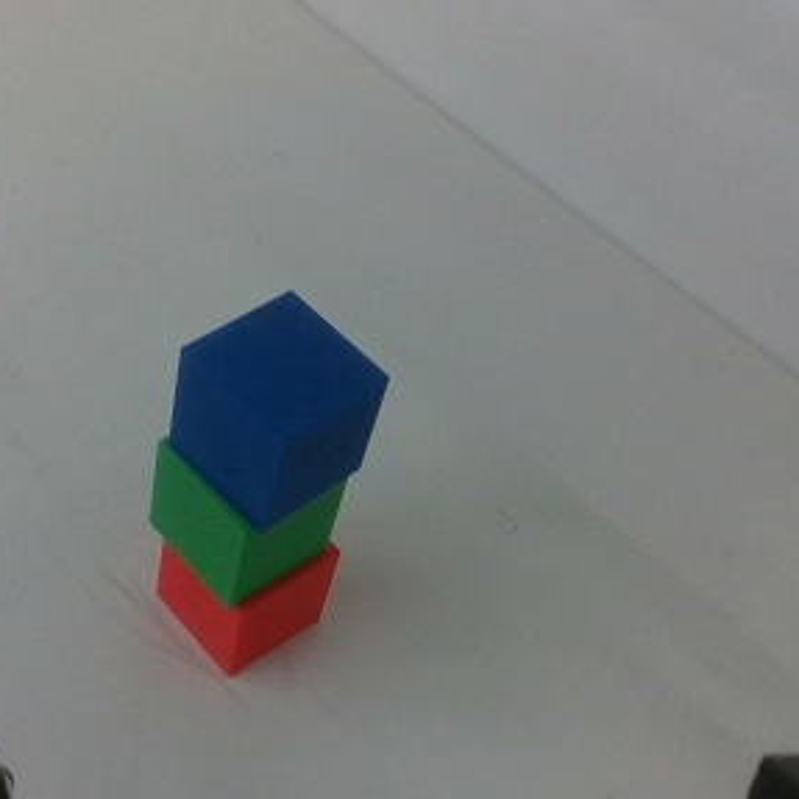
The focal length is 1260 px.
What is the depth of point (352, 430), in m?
0.420
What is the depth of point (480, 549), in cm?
57.3
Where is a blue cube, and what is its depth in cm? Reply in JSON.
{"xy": [277, 385], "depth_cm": 40.5}
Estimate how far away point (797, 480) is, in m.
0.639
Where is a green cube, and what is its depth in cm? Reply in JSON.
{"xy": [240, 558], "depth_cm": 44.5}
